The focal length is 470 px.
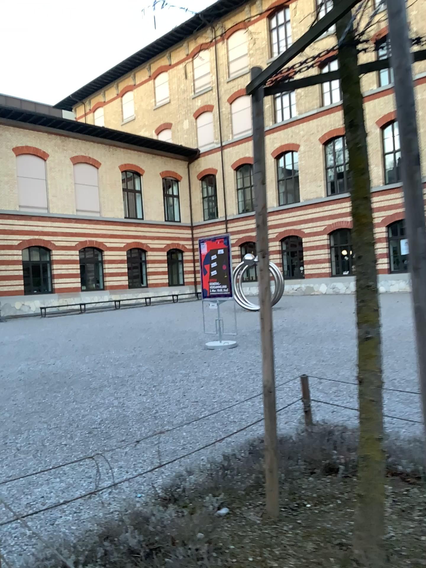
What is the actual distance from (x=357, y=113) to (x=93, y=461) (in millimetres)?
3470

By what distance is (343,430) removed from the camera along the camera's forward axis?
3.54 meters

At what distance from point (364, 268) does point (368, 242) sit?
0.41 ft

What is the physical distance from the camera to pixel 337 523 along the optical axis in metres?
2.60

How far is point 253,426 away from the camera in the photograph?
420 centimetres

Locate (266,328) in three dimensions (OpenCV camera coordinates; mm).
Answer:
(304, 284, 2646)

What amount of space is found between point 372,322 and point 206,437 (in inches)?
111

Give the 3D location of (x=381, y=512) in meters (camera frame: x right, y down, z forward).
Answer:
(0.82, 1.13, 2.27)

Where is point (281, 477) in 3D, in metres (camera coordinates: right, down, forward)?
(0.47, 1.33, 3.15)

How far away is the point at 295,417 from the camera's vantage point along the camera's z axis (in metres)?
4.15

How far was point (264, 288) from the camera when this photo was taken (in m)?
2.55

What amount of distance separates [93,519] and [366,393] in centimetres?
180

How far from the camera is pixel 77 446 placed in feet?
14.5

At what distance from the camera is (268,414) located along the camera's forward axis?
274cm

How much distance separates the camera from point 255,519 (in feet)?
8.60

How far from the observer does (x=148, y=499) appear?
2.87 meters
